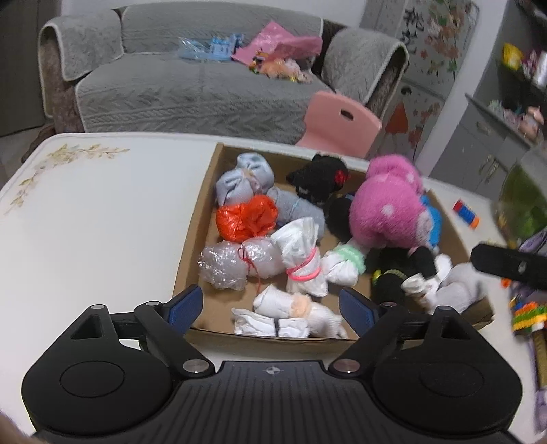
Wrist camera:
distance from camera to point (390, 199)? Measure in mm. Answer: 209 millimetres
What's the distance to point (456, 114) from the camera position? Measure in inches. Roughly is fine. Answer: 40 inches
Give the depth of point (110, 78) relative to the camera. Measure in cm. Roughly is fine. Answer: 77 centimetres
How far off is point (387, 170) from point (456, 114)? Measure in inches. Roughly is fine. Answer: 52 inches
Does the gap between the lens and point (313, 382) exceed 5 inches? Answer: nope
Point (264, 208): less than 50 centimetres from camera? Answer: yep
